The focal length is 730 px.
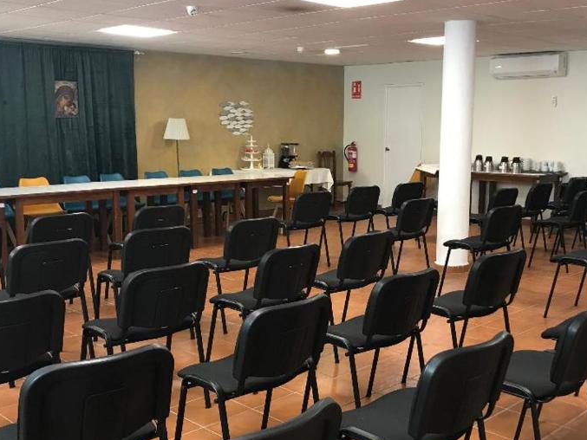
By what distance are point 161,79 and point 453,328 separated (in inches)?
320

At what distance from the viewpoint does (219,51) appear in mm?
11358

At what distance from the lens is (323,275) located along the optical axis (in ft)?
16.8

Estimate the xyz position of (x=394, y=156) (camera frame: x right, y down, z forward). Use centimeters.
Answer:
(189, -119, 1357)

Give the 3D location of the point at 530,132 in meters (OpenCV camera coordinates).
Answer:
(3.82, -1.41, 11.59)

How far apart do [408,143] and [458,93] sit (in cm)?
546

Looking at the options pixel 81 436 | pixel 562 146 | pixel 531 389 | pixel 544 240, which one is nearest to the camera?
pixel 81 436

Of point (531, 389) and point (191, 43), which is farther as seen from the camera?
point (191, 43)

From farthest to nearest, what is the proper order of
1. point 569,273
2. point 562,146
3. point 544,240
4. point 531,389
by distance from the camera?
point 562,146 > point 544,240 > point 569,273 > point 531,389

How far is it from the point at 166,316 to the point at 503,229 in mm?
3886

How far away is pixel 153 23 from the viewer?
827 cm

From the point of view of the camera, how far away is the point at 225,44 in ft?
33.9

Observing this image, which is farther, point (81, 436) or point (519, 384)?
point (519, 384)

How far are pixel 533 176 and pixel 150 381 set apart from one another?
369 inches

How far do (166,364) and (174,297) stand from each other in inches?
54.9

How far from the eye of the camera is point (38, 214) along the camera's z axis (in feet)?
27.9

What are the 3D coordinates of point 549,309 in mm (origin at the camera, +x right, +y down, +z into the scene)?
(2194, 769, 6110)

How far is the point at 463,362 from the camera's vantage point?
2382mm

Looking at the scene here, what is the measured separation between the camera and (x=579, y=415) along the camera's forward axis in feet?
12.8

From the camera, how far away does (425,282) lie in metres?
3.68

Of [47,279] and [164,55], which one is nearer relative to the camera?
[47,279]

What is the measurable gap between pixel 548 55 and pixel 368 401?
8323 millimetres

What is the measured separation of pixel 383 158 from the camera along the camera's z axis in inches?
541
